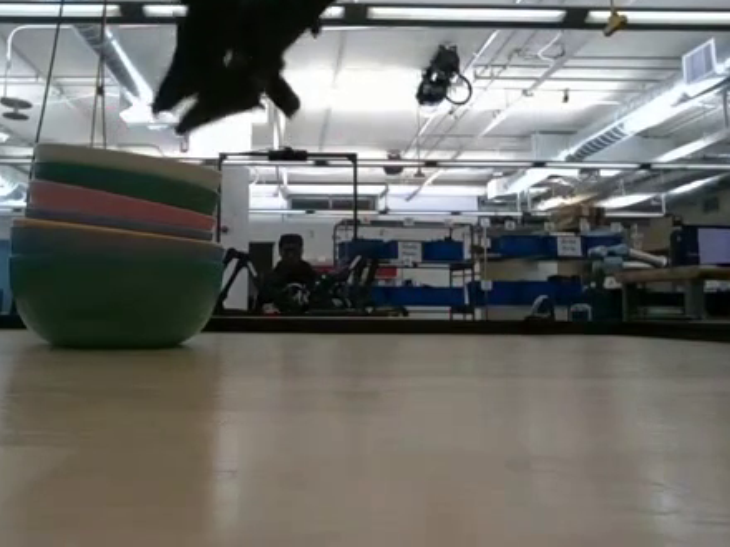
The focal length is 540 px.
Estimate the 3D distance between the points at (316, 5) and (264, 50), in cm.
5.2
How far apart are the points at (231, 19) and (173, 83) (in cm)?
7.6
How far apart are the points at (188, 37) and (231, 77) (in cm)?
6.1
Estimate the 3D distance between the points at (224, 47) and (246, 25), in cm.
2.6
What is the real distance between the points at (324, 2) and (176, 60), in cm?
12.4
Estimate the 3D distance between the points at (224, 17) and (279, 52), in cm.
7.2
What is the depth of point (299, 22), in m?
0.421
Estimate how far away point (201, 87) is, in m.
0.420
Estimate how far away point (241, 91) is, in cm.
46.1
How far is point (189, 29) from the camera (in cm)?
39.9
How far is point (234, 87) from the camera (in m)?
0.465
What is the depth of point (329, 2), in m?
0.425
